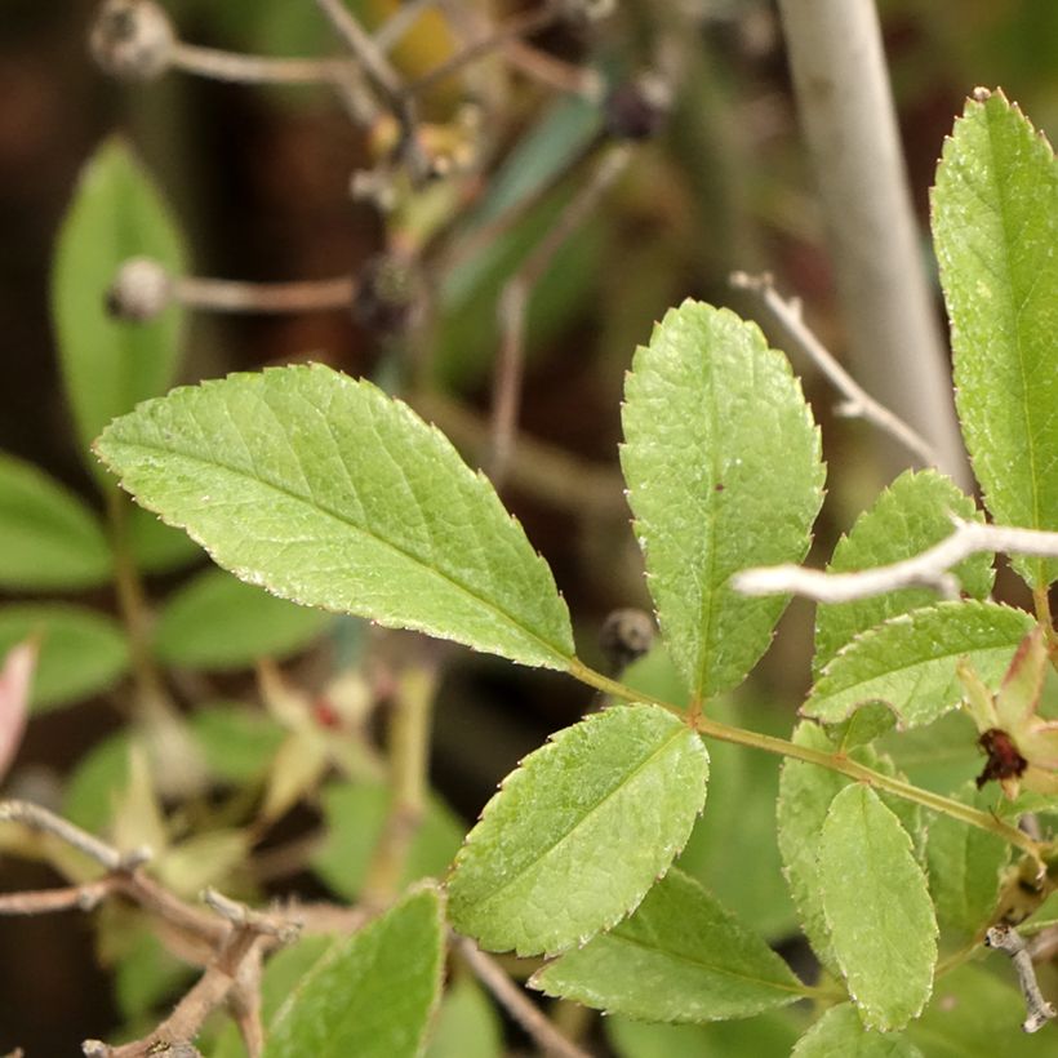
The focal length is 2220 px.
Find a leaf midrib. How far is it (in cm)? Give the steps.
Pixel: (349, 527)
Opposite edges: (116, 438), (569, 654)
Apparent size = sqrt((569 - 116)^2 + (654 - 438)^2) = 502 px
True size ≈ 3.7 cm
Depth = focal length * true size / apparent size = 2220 * 3.7 / 502 = 16.4 cm
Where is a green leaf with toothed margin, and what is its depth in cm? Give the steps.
Pixel: (343, 509)
Opposite edges: (134, 412), (568, 617)
Apparent size = sqrt((568 - 134)^2 + (617 - 412)^2) = 480 px
True size ≈ 3.5 cm
Depth = focal length * true size / apparent size = 2220 * 3.5 / 480 = 16.2 cm
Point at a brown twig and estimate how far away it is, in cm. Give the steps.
Pixel: (519, 307)
Opposite edges: (485, 467), (614, 147)
Apparent size = sqrt((614 - 485)^2 + (467 - 147)^2) = 345 px
True size ≈ 3.5 cm
Depth = focal length * true size / apparent size = 2220 * 3.5 / 345 = 22.5 cm
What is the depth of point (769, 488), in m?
0.160
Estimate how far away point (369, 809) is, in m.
0.232
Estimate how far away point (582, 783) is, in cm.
15.6
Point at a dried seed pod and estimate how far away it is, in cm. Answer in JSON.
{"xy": [626, 636], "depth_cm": 19.8}
